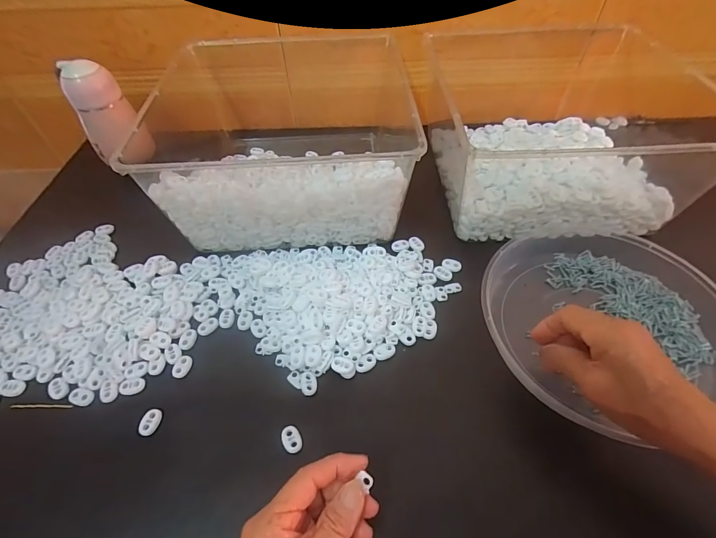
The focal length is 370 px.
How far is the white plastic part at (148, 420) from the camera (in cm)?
32.8
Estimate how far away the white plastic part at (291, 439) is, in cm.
32.0
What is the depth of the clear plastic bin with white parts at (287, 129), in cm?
49.1
